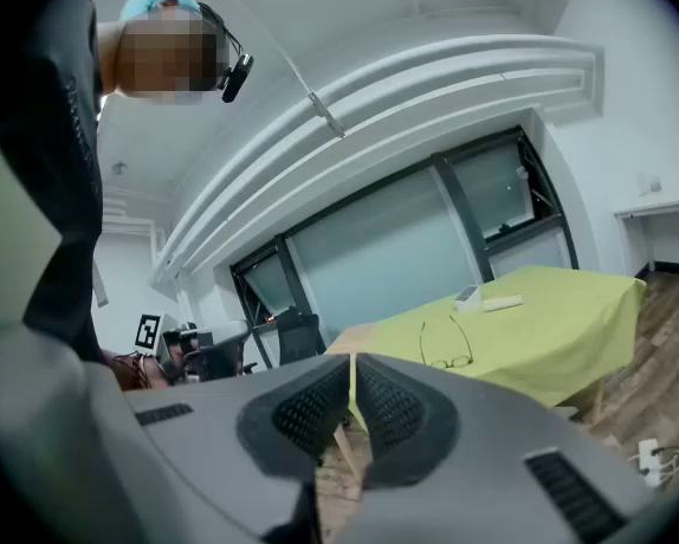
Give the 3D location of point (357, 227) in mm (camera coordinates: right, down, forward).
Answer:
(165, -403, 1577)

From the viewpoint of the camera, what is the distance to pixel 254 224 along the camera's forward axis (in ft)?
5.205

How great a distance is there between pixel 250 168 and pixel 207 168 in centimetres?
124.3

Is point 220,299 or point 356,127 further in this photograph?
point 220,299

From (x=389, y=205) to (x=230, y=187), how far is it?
132.4 cm

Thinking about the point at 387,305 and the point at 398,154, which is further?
the point at 387,305

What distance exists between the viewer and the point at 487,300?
0.616 m

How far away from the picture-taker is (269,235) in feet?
5.692

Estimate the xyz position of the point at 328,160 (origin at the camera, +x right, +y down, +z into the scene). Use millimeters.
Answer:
(-93, -850, 1216)

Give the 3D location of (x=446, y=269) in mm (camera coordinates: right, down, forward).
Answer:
(891, -19, 1342)

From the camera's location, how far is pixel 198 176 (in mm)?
1782

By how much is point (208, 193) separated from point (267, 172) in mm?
454

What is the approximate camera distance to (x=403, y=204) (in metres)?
1.404

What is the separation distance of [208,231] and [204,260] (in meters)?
0.793

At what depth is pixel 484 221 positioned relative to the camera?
4.180 ft

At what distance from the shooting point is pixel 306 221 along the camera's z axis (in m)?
1.709

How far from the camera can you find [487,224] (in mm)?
1267

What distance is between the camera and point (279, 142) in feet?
3.237

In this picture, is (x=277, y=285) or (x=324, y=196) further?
(x=277, y=285)

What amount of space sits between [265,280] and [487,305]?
2.160 metres

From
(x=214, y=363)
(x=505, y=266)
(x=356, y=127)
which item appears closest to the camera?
(x=214, y=363)

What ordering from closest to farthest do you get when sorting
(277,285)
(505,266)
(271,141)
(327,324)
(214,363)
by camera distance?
(214,363)
(271,141)
(505,266)
(327,324)
(277,285)

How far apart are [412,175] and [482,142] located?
68.4 centimetres
